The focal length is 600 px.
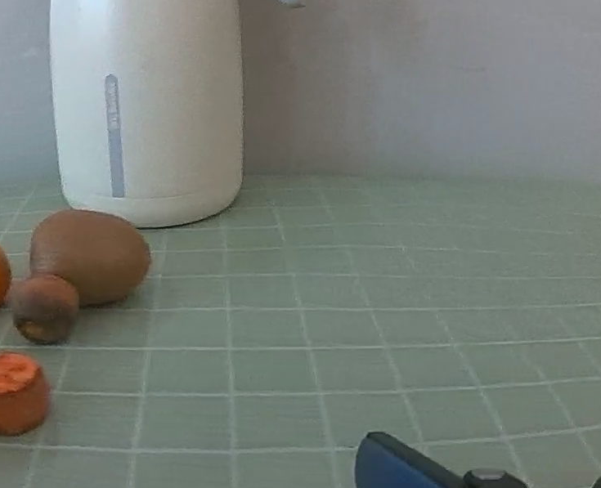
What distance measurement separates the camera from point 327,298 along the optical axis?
1.067 ft

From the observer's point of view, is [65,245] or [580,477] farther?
[65,245]

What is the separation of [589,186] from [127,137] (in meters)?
0.431

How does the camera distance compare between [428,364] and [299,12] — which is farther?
[299,12]

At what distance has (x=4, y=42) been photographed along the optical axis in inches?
17.65

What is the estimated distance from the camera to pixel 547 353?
29.2 centimetres

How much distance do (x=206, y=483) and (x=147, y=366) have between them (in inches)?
2.94

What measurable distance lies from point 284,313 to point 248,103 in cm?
24.2

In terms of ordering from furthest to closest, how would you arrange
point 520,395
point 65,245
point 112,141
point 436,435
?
point 112,141 > point 65,245 > point 520,395 > point 436,435

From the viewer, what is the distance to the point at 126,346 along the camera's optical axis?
27.2 centimetres

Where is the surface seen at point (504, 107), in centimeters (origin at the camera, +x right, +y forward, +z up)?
(18.8, 52.1, 12.2)

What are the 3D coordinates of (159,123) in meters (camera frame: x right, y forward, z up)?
(-0.084, 0.363, 0.074)

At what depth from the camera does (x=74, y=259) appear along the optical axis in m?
0.280

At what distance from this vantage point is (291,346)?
282 mm

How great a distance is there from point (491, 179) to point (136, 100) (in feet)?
1.074

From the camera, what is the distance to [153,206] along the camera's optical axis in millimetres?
381

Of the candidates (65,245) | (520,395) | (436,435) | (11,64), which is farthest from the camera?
(11,64)

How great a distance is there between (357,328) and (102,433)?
0.448ft

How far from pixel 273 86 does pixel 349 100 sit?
6.5cm

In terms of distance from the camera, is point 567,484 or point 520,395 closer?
point 567,484

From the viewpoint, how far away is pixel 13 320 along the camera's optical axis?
25.9 cm

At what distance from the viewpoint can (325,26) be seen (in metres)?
0.478

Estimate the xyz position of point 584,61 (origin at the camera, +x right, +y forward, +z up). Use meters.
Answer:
(0.272, 0.512, 0.170)
